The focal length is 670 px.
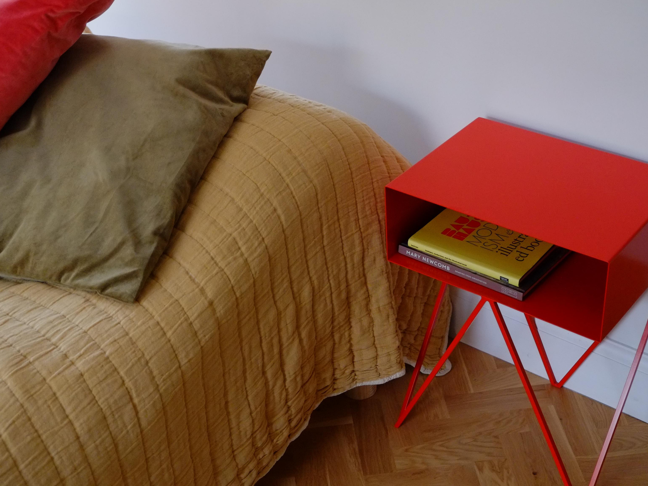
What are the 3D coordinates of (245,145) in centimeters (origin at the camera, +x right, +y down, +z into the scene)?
(-14, -17, 120)

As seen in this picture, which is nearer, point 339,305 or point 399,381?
point 339,305

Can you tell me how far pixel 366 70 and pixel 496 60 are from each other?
0.31 meters

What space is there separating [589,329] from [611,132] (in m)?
0.37

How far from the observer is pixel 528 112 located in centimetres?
125

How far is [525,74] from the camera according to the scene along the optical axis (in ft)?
4.00

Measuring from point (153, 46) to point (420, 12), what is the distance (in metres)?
0.51

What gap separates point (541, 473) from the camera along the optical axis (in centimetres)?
131

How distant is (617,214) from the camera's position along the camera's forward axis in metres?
0.99

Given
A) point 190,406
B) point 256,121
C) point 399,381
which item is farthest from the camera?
point 399,381

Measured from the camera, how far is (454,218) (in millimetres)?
1224

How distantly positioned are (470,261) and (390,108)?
1.58 ft

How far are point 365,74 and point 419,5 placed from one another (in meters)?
0.21

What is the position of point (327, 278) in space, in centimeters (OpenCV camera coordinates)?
(1, 7, 125)

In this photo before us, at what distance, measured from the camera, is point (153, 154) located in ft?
3.66

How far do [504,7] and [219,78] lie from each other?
20.8 inches

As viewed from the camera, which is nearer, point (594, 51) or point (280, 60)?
point (594, 51)

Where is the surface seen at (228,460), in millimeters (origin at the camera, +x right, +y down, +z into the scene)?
(-165, 376, 1158)

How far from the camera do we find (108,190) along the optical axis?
109 centimetres

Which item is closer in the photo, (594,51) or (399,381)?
(594,51)

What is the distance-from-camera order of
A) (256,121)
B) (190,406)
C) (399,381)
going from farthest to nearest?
(399,381)
(256,121)
(190,406)

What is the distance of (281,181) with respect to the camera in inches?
45.7

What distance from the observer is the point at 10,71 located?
3.74ft
